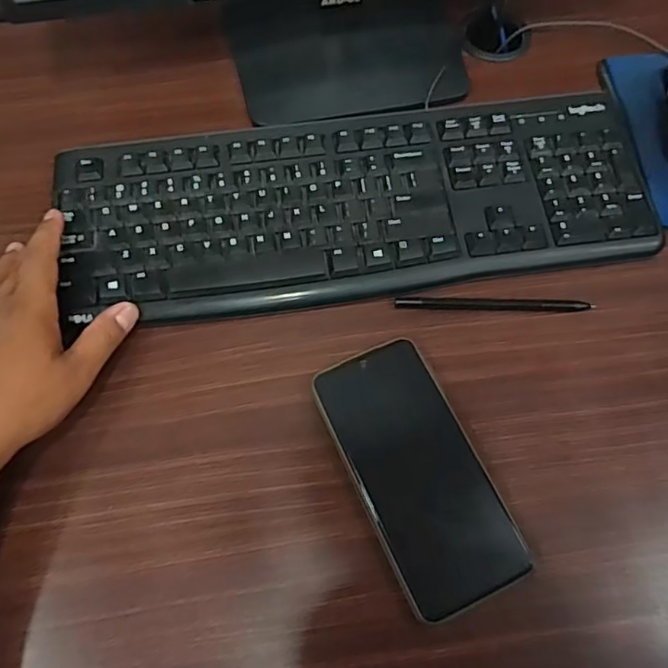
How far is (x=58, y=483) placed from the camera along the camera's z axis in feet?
1.197

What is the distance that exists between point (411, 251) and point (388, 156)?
0.269 feet

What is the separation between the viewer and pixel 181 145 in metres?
0.440

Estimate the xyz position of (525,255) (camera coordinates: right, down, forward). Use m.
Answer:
(0.138, -0.056, 0.413)

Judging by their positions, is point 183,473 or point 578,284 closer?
point 183,473

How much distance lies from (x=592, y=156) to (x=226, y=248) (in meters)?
0.285

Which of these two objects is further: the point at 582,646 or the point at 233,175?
the point at 233,175

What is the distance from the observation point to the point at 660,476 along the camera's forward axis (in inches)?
14.35

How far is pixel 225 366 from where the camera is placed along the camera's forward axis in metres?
0.395

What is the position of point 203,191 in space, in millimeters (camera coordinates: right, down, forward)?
(-96, -106, 426)

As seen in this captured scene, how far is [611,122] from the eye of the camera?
454 mm

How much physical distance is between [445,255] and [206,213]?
176 millimetres

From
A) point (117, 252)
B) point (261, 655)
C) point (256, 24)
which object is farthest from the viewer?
point (256, 24)

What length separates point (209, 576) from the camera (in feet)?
1.131

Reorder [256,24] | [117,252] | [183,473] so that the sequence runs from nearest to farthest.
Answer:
[183,473], [117,252], [256,24]

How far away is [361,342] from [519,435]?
0.120m

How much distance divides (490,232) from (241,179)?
18.8cm

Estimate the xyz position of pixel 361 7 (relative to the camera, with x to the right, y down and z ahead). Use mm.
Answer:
(24, -284, 500)

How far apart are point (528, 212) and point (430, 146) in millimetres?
90

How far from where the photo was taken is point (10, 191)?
0.471 m

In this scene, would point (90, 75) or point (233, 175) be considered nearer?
point (233, 175)

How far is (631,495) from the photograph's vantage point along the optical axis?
358 mm

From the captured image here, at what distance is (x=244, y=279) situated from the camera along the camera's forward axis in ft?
1.326
